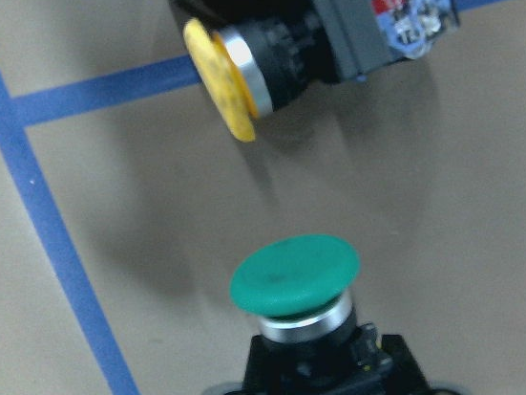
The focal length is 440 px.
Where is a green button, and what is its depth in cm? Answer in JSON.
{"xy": [296, 274], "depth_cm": 14.1}
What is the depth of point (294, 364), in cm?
13.6
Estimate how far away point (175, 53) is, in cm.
15.7
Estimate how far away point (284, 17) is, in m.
0.13
